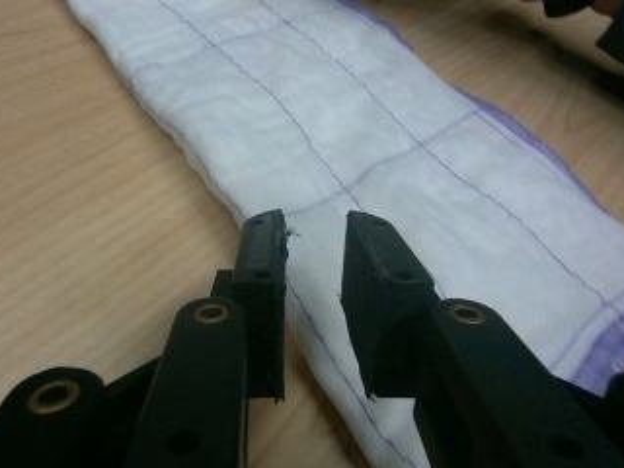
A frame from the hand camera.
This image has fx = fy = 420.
distance camera the spot at pixel (0, 371)
(Unit: m) A rough figure will do.
0.11 metres
Depth reading at the cloth at (408, 125)? (Unit: m) A rough figure will do.
0.19 metres
Measured from the camera, is the spot at pixel (2, 190) farther than the spot at pixel (480, 131)? (Y/N)
N
Give the depth of the spot at pixel (209, 275) relative to the camera. (Unit: m) A rough figure will do.
0.14 metres
What's the 3D distance the spot at pixel (209, 275) to the cloth at (408, 125)? (Unit: m) A rough figure will do.
0.11 metres
